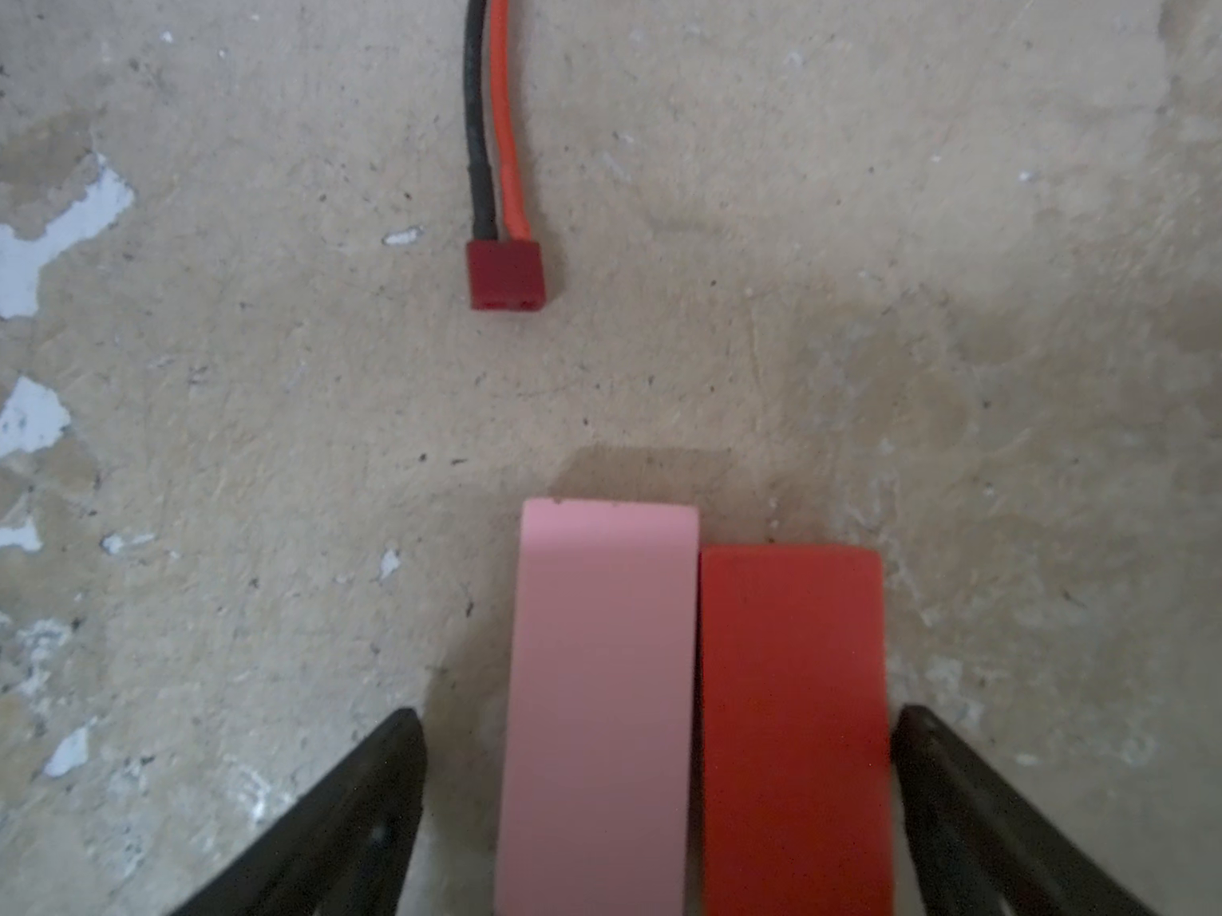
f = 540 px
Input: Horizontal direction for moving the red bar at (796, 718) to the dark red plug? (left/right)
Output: left
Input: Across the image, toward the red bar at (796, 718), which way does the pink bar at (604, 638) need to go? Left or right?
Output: right
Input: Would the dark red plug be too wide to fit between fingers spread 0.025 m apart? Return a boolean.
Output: false
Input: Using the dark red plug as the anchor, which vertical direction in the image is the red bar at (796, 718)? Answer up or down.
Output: down
